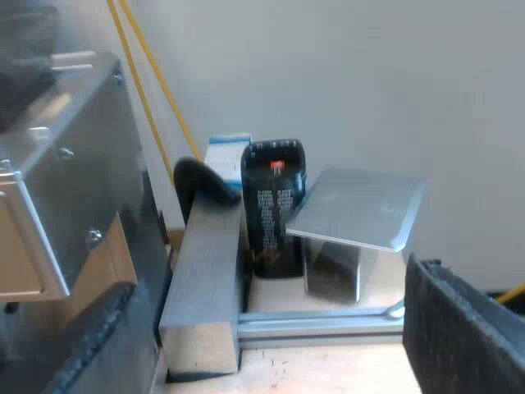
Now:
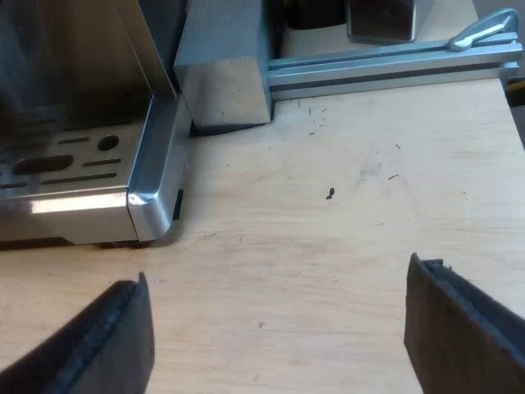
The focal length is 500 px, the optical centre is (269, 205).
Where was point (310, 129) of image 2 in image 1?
[272, 381]
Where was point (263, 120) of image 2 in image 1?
[232, 370]
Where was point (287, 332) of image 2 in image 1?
out of view
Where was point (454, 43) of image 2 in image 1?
[391, 313]
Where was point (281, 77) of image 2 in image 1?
[250, 332]
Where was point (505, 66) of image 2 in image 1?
hidden
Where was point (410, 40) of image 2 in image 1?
[356, 301]
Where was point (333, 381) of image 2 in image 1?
out of view
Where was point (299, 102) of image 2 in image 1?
[263, 352]
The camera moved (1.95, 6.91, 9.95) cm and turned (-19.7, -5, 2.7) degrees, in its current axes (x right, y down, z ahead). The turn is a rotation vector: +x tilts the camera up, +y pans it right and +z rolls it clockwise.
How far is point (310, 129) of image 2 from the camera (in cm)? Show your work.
Same point in image 1: (272, 381)
Lens distortion: small
Corrected for the turn = (272, 381) rotated by (19.7, 5, -2.7) degrees = (319, 201)
Disparity in y = 201 − 129 = 72 px
Pixels from centre = 201 − 205 = -4 px
Depth = (focal length × move down − pixels from centre × move ahead) ÷ disparity = (500 × 6.91 − (-4) × 9.95) ÷ 72 = (3455 − (-39.8)) ÷ 72 = 3494.8 ÷ 72 = 48.5 cm
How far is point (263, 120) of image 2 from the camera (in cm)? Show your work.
Same point in image 1: (232, 370)
Lens distortion: small
Corrected for the turn = (232, 370) rotated by (19.7, 5, -2.7) degrees = (280, 193)
Disparity in y = 193 − 120 = 73 px
Pixels from centre = 193 − 205 = -12 px
Depth = (focal length × move down − pixels from centre × move ahead) ÷ disparity = (500 × 6.91 − (-12) × 9.95) ÷ 73 = (3455 − (-119.4)) ÷ 73 = 3574.4 ÷ 73 = 49.0 cm
